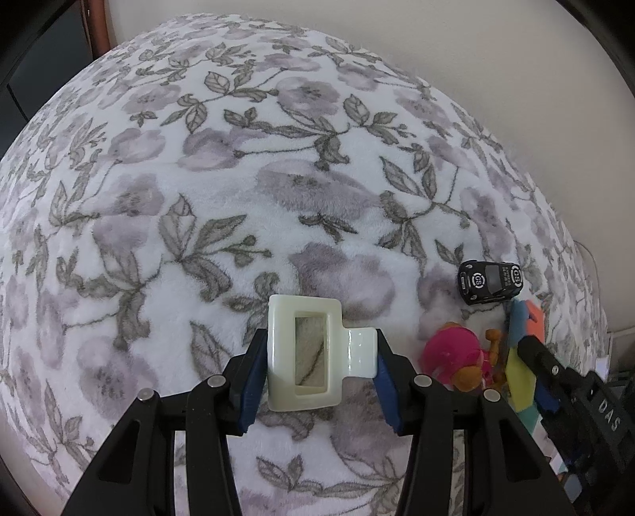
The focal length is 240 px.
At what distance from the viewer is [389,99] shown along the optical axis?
0.688 ft

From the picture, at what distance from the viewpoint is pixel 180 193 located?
0.454 ft

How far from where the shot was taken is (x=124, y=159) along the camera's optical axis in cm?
13.8

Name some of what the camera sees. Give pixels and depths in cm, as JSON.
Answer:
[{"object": "floral blanket", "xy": [199, 179], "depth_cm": 14.3}, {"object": "cream plastic clip", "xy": [304, 306], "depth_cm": 10.8}, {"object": "black car", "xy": [490, 280], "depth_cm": 14.7}]

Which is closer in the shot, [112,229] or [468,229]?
[112,229]

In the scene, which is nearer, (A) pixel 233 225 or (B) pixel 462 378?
(B) pixel 462 378

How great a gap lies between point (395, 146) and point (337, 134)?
5.3 cm

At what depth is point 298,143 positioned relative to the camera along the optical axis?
168 millimetres

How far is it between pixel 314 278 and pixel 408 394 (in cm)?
8.7

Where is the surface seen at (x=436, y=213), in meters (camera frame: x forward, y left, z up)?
(0.166, -0.092, 0.045)

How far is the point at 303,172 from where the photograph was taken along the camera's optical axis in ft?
0.530

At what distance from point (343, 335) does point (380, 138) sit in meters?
0.172

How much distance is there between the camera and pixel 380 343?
101mm

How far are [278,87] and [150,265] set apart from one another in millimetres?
198

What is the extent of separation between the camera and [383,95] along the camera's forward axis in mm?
210

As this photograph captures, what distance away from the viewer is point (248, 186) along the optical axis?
0.483 ft

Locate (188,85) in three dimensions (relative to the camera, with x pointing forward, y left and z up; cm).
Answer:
(17.1, 13.3, 19.5)

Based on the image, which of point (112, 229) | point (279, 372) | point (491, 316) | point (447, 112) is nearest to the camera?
point (279, 372)
